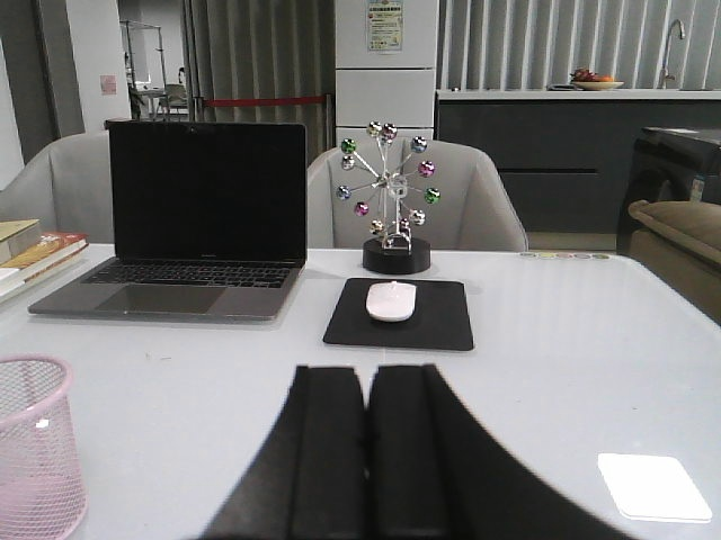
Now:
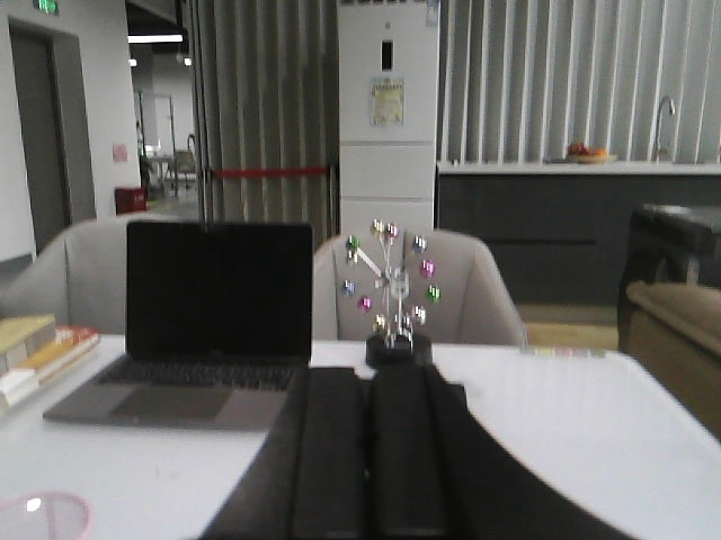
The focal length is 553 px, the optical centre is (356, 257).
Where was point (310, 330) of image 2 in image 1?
[304, 234]
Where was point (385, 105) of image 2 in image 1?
[383, 28]
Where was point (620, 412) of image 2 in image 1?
[623, 305]
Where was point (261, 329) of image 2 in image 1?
[254, 231]
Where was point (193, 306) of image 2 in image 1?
[182, 208]
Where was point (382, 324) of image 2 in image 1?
[379, 226]
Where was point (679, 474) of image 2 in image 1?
[684, 356]
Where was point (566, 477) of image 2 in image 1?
[567, 359]
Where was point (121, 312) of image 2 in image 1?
[109, 223]
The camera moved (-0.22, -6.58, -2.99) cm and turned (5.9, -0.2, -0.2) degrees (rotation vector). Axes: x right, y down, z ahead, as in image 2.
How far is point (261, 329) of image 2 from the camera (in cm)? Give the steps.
In image 1: (254, 231)
Lens distortion: small
Without the rotation = (254, 231) rotated by (-5.9, 0.2, 0.2) degrees = (256, 288)
Parallax in y = 288 - 329 = -41 px
Pixels from centre = 288 - 257 = 31 px
Depth = (focal length × move down - pixels from centre × move ahead) / parallax = (553 × (-6.58) - 31 × (-2.99)) / (-41) = (-3638.74 - (-92.69)) / (-41) = -3546.05 / (-41) = 86.5 cm
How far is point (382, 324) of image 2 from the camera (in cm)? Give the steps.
In image 1: (379, 226)
Lens distortion: small
Without the rotation = (379, 226) rotated by (-5.9, 0.2, 0.2) degrees = (381, 283)
Parallax in y = 283 - 324 = -41 px
Pixels from centre = 283 - 257 = 26 px
Depth = (focal length × move down - pixels from centre × move ahead) / parallax = (553 × (-6.58) - 26 × (-2.99)) / (-41) = (-3638.74 - (-77.74)) / (-41) = -3561 / (-41) = 86.9 cm
